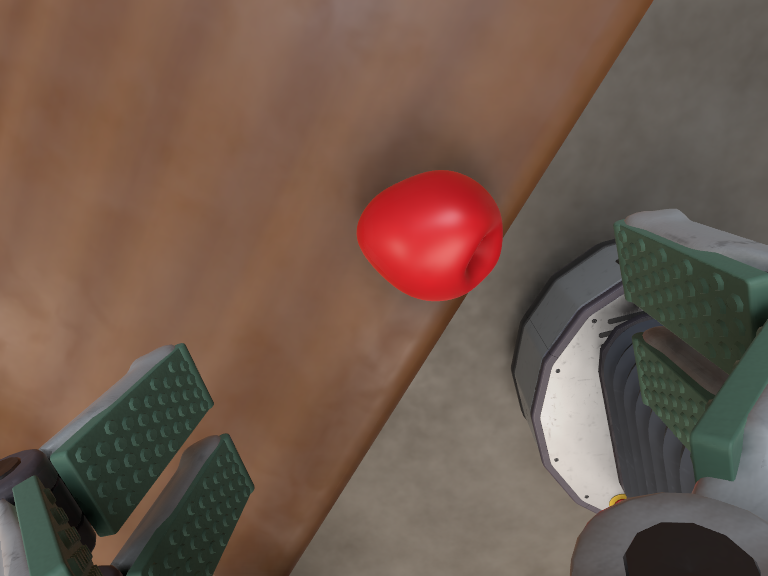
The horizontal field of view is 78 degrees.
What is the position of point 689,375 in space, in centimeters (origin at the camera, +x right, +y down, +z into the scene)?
(6.4, 1.8, 9.9)

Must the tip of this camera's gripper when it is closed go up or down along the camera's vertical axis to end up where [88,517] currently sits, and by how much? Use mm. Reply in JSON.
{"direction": "down", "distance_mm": 22}

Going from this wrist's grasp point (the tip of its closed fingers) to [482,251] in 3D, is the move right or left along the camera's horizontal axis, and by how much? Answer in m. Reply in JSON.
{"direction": "right", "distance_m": 0.039}

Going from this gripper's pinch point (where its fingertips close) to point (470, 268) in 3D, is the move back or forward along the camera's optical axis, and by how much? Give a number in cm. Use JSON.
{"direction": "forward", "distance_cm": 9.4}

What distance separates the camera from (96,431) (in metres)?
0.093

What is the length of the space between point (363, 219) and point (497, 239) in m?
0.063

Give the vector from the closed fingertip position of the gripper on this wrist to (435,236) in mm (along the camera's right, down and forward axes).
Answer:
(14, -43, 68)

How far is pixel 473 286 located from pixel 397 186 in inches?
2.31

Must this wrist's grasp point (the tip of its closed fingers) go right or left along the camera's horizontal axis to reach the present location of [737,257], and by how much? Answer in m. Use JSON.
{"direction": "right", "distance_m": 0.050}

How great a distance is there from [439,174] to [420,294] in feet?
0.178

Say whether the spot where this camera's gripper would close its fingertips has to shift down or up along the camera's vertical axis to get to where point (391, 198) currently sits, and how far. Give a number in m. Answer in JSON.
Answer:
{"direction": "up", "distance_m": 0.061}

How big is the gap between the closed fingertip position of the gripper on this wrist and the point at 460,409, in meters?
1.118

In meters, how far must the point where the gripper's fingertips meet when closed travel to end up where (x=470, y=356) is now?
1.044

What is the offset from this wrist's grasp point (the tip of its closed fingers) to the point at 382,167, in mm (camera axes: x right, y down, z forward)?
(-8, -84, 117)

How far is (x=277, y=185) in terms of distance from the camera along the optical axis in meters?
0.250

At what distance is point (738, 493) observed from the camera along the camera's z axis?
4.3 centimetres

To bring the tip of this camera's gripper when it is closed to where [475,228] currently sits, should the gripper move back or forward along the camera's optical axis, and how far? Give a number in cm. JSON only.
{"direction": "forward", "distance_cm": 6.7}

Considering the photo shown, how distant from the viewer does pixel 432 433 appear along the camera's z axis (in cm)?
122.0

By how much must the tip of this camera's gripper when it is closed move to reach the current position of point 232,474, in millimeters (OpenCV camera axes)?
(-50, 30, 6)

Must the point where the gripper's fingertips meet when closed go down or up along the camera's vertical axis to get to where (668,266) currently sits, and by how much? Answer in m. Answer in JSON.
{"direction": "up", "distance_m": 0.026}
